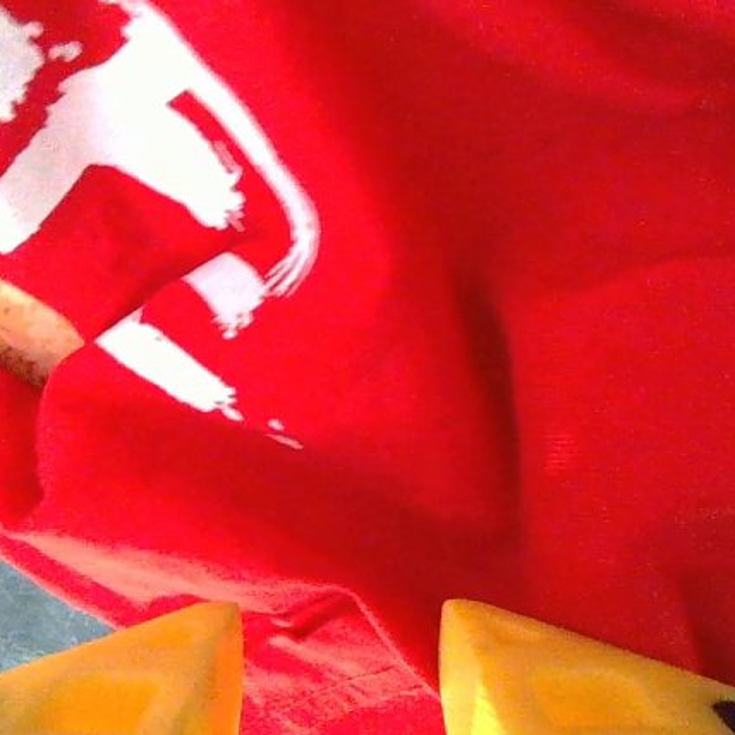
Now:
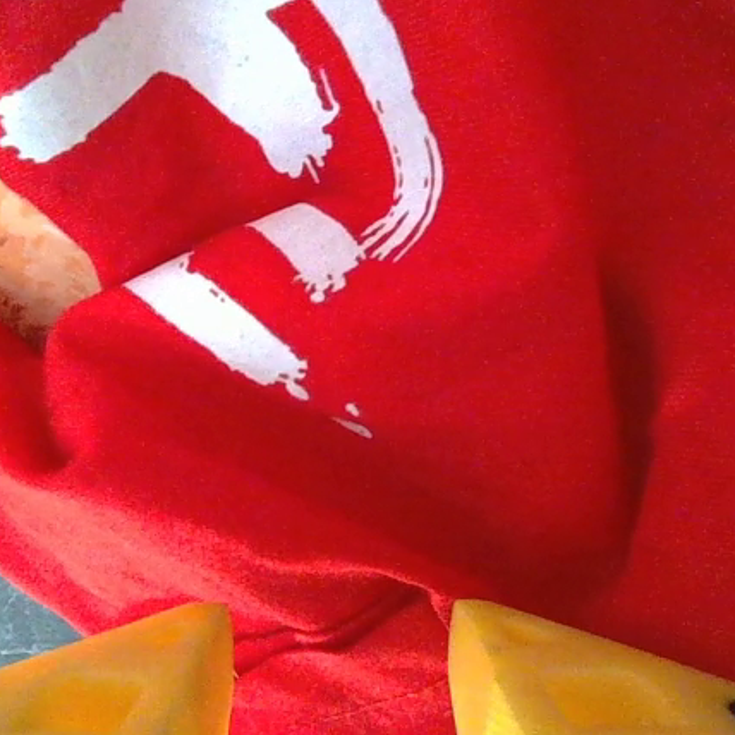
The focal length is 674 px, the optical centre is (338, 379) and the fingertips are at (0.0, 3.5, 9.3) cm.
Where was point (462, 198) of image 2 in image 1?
[336, 235]
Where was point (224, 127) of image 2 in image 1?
[153, 198]
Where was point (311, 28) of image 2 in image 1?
[201, 112]
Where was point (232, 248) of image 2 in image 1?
[170, 298]
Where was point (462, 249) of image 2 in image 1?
[342, 278]
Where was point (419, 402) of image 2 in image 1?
[326, 412]
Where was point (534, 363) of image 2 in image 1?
[409, 369]
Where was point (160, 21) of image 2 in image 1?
[82, 126]
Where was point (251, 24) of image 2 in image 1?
[156, 115]
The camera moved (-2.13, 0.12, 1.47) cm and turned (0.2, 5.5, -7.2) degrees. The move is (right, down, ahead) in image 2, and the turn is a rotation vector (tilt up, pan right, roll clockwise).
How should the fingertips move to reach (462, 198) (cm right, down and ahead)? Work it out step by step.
Match in image 1: (336, 235)
Lens distortion: small
Without the rotation = (336, 235) rotated by (-0.2, -5.5, 7.2) degrees = (289, 234)
Parallax in x = 289 - 462 = -173 px
Pixels from centre = 289 - 338 = -49 px
Depth = (focal length * move right - pixels from centre * move ahead) / parallax = (674 * (-2.13) - (-49) * 1.47) / (-173) = (-1435.62 - (-72.03)) / (-173) = -1363.59 / (-173) = 7.9 cm
Right of the camera = (x - centre x) * depth / focal length = (462 - 338) * 7.9 / 674 = 1.5 cm
Down from the camera = (y - centre y) * depth / focal length = (198 - 379) * 7.9 / 674 = -2.1 cm
From the fingertips = (right, down, depth) - fingertips = (1.5, -2.1, 7.9) - (0.0, 3.5, 9.3) = (1.5, -5.6, -1.4) cm
If I closed now, would that point be between the fingertips? no
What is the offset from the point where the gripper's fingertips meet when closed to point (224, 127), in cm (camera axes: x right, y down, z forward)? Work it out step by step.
Match in image 1: (153, 198)
Lens distortion: small
Without the rotation = (153, 198) rotated by (-0.2, -5.5, 7.2) degrees = (107, 169)
Parallax in x = 107 - 224 = -117 px
Pixels from centre = 107 - 338 = -231 px
Depth = (focal length * move right - pixels from centre * move ahead) / parallax = (674 * (-2.13) - (-231) * 1.47) / (-117) = (-1435.62 - (-339.57)) / (-117) = -1096.05 / (-117) = 9.4 cm
Right of the camera = (x - centre x) * depth / focal length = (224 - 338) * 9.4 / 674 = -1.6 cm
Down from the camera = (y - centre y) * depth / focal length = (127 - 379) * 9.4 / 674 = -3.5 cm
From the fingertips = (right, down, depth) - fingertips = (-1.6, -3.5, 9.4) - (0.0, 3.5, 9.3) = (-1.6, -7.0, 0.1) cm
If I closed now, would that point be between the fingertips? no
